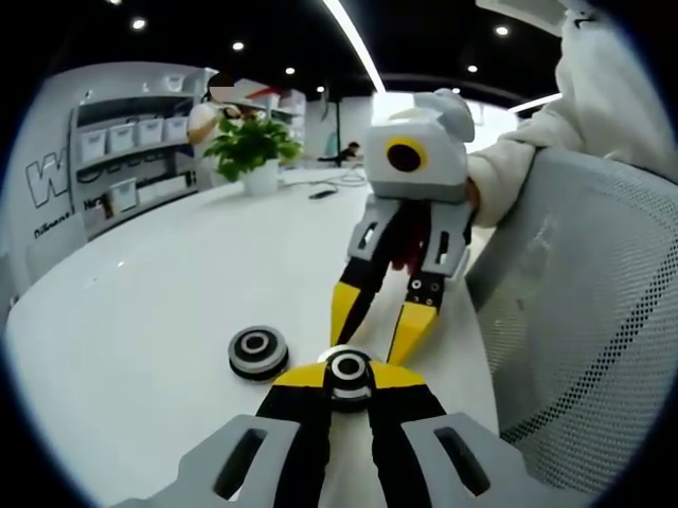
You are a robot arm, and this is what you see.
**Question:** Check the photo: how much farther is the surface at 264,230 than the surface at 280,314?
**Answer:** Subtracting the depth of the surface at 280,314 from that of the surface at 264,230 gives 8.1 in.

**Question:** Estimate how far from the lens the surface at 279,135 is.
**Answer:** The depth at the surface at 279,135 is 26.4 in.

**Question:** What is the depth value of the surface at 332,82?
**Answer:** The surface at 332,82 appears at a camera distance of 159.6 in.

